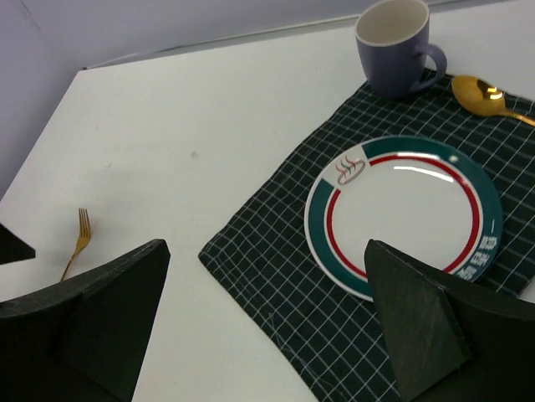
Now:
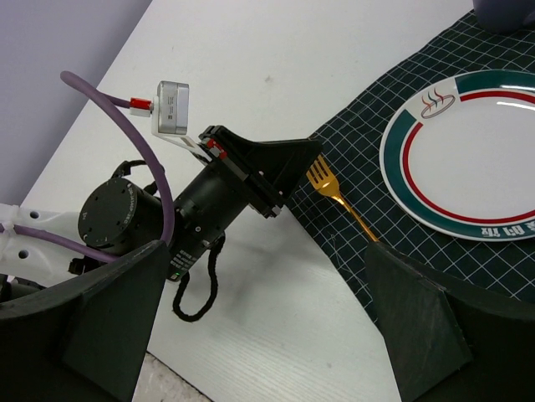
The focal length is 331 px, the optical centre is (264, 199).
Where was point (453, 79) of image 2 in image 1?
[360, 146]
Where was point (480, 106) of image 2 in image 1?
[387, 170]
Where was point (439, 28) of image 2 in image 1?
[343, 98]
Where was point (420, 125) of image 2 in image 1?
[338, 192]
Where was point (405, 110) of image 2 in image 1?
[322, 178]
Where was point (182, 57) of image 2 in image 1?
[107, 135]
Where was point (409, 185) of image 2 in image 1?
[336, 254]
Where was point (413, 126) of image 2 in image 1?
[332, 194]
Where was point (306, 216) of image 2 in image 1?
[243, 296]
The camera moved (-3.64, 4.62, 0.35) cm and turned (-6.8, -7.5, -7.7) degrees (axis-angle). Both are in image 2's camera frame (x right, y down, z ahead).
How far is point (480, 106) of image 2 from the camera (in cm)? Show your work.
Same point in image 1: (387, 170)
Lens distortion: small
With the camera's turn undone = (387, 170) rotated by (6.8, 7.5, 7.7) degrees = (447, 148)
Shift in y = 148 - 106 = 42 px
Pixels from centre = 148 - 199 = -51 px
Depth = (focal length * move down - pixels from centre * move ahead) / shift = (331 * 4.62 - (-51) * 0.35) / 42 = (1529.22 - (-17.85)) / 42 = 1547.07 / 42 = 36.8 cm
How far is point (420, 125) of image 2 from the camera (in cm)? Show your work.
Same point in image 1: (338, 192)
Lens distortion: small
With the camera's turn undone = (338, 192) rotated by (6.8, 7.5, 7.7) degrees = (389, 165)
Shift in y = 165 - 125 = 40 px
Pixels from centre = 165 - 199 = -34 px
Depth = (focal length * move down - pixels from centre * move ahead) / shift = (331 * 4.62 - (-34) * 0.35) / 40 = (1529.22 - (-11.9)) / 40 = 1541.12 / 40 = 38.5 cm
